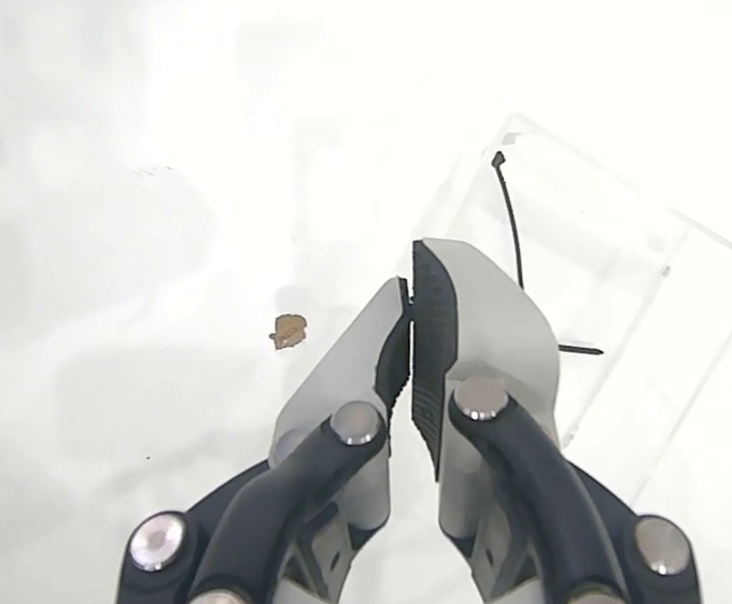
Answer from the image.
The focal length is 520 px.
<question>For this image, determine the depth of pixel (x=703, y=576). In mm, please. No need to be exact. Say it as you would aloud.</question>
<answer>two hundred eleven millimetres</answer>
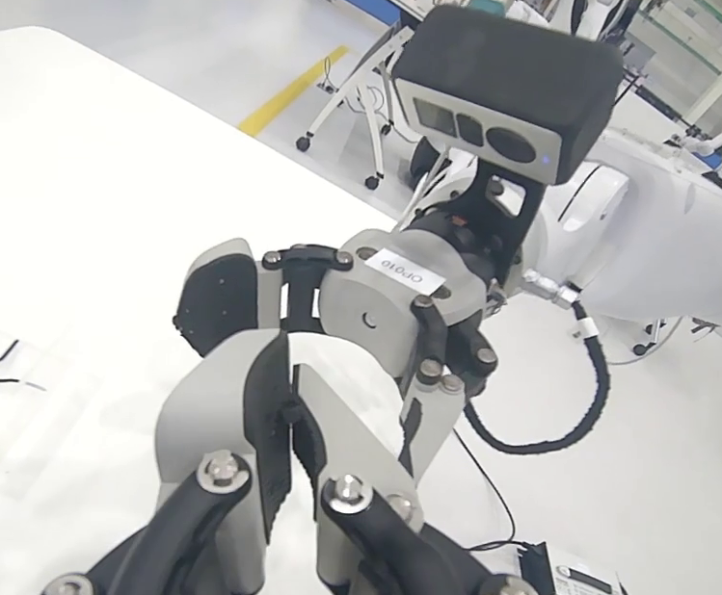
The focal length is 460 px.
<question>For this image, determine the depth of pixel (x=285, y=104). In mm, please. No need to be exact. Say it as you would aloud.</question>
<answer>two thousand nine hundred sixty-four millimetres</answer>
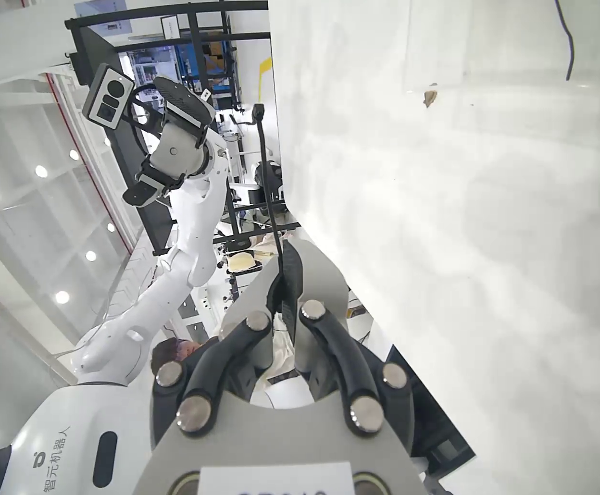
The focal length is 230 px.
<question>For this image, determine the depth of pixel (x=331, y=420). In mm, please. No need to be exact. Say it as you would aloud.</question>
<answer>sixty millimetres</answer>
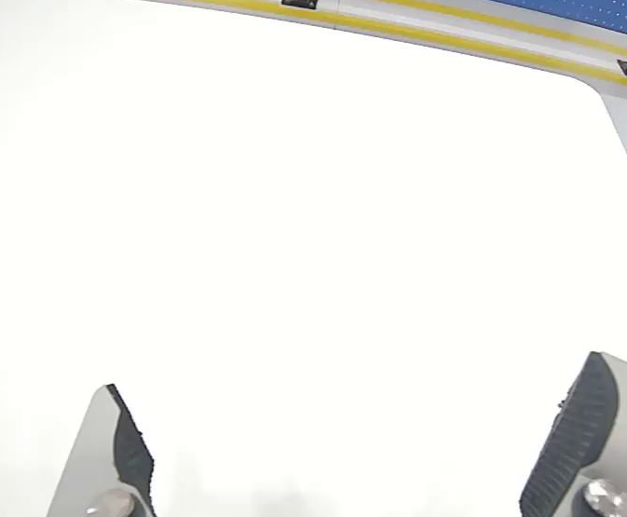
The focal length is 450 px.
<question>For this image, determine the depth of pixel (x=271, y=417). In mm, please. No need to be exact. Say it as you would aloud.</question>
<answer>one hundred ninety-nine millimetres</answer>
